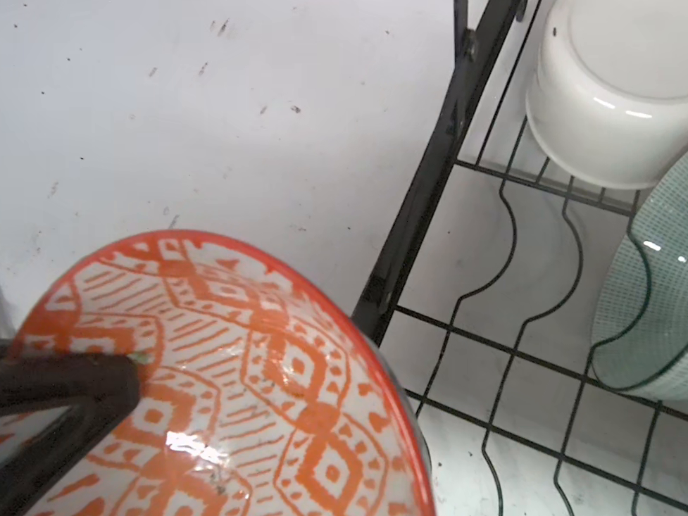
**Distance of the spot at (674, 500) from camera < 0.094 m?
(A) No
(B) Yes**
(A)

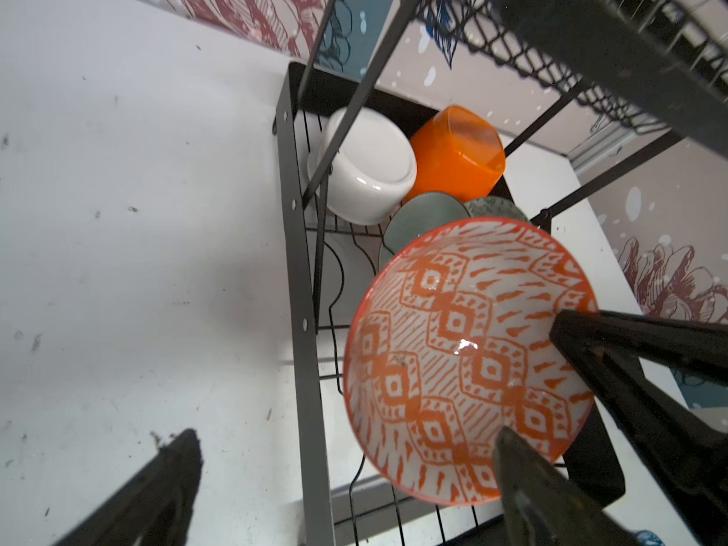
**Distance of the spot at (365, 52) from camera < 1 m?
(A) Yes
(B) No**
(A)

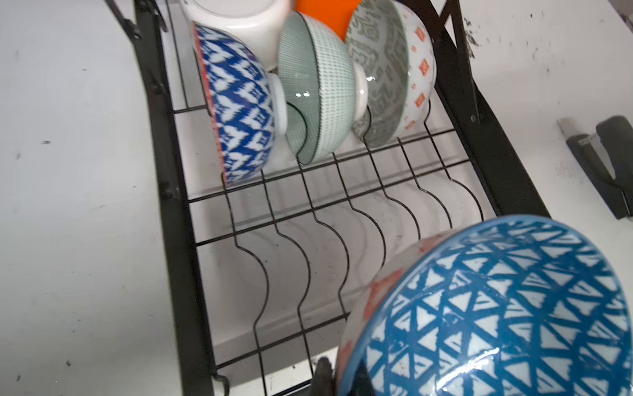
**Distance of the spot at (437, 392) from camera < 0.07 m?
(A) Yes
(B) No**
(B)

